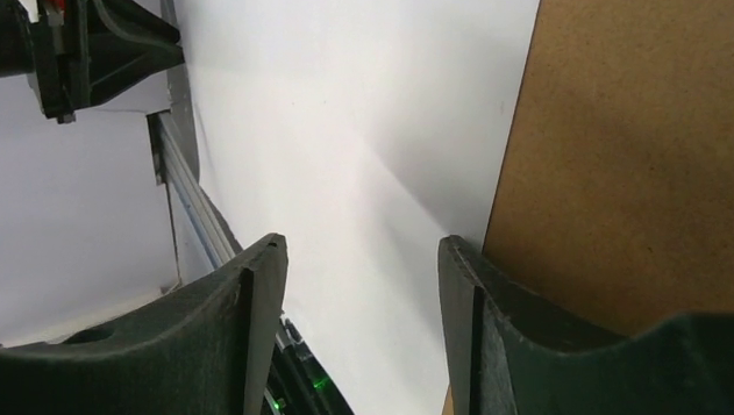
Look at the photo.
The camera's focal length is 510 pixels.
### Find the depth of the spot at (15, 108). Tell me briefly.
In camera coordinates, the spot at (15, 108) has a depth of 45.7 cm.

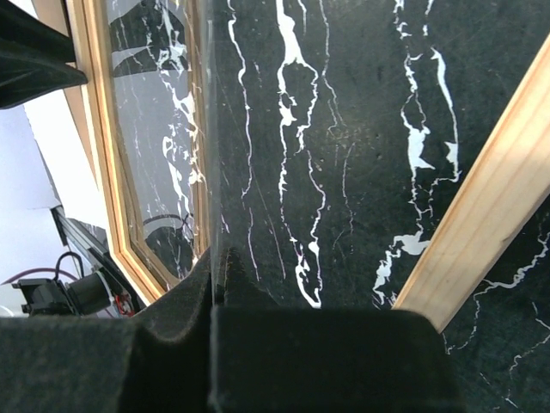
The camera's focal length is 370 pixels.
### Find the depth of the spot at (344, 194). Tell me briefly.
In camera coordinates, the spot at (344, 194) has a depth of 17.2 cm.

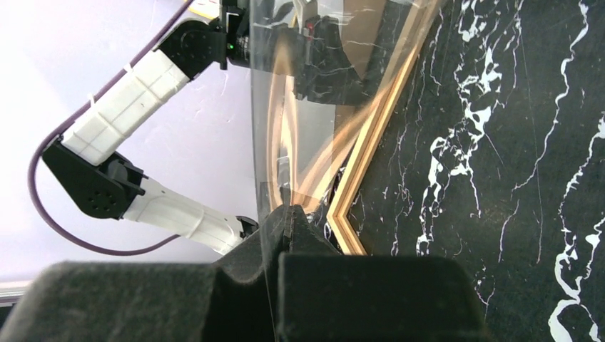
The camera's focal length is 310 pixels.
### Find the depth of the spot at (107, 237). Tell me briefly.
In camera coordinates, the spot at (107, 237) has a depth of 82.0 cm.

